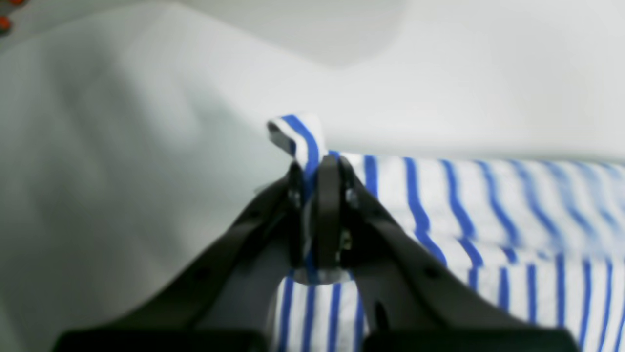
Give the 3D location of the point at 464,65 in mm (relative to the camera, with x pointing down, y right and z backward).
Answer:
(-77, 100, -179)

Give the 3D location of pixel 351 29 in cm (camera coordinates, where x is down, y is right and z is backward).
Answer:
(-11.0, 2.5, -19.4)

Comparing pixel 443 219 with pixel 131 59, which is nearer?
pixel 443 219

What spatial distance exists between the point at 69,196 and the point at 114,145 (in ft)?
0.190

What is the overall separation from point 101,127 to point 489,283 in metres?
0.307

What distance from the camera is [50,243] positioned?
0.215 meters

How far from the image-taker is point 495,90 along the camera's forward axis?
0.175 meters

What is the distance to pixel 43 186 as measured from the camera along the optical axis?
0.724ft

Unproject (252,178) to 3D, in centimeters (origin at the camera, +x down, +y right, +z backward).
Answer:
(-0.1, -4.7, -19.2)

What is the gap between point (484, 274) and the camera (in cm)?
15.8

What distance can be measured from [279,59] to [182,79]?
8.2 centimetres

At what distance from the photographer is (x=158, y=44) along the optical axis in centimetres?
21.9

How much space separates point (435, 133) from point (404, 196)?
0.050 metres

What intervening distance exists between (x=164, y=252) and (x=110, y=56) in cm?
17.4

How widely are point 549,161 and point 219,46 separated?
24.6cm

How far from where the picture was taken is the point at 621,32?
0.168 metres

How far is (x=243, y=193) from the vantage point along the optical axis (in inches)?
7.55

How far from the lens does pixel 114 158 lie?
213 millimetres

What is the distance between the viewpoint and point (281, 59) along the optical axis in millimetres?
200
